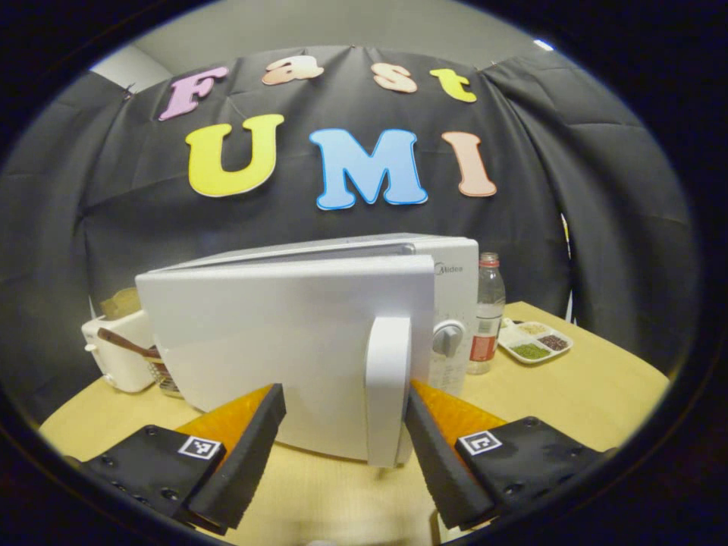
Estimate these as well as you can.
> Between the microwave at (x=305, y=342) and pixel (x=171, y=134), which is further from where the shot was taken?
pixel (x=171, y=134)
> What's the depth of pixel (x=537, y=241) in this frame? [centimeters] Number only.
86.2
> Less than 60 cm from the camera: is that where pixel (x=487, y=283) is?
yes
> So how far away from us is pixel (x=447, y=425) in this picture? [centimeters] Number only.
8.6
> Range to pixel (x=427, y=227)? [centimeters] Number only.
79.3
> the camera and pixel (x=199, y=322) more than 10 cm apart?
yes
